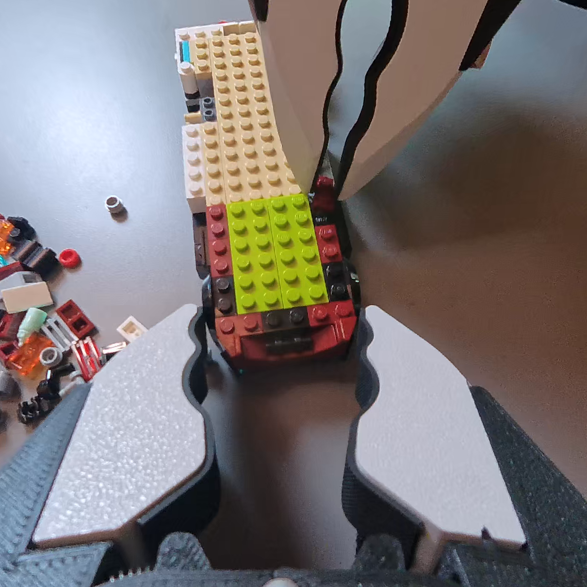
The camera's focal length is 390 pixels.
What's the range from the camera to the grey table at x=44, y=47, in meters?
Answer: 0.237
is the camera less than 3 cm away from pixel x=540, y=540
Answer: nope
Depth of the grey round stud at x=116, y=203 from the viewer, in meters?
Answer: 0.180
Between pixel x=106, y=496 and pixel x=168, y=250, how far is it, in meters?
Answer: 0.127
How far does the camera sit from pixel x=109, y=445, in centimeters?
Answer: 7.2
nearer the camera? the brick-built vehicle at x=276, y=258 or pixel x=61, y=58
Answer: brick-built vehicle at x=276, y=258
